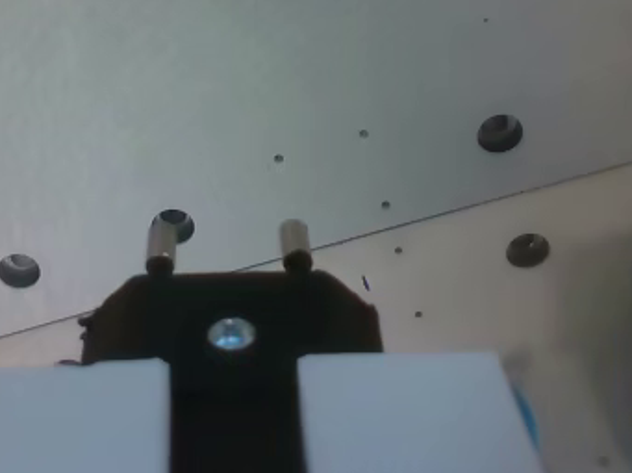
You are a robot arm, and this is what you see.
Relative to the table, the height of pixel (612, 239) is 0.0 inches.
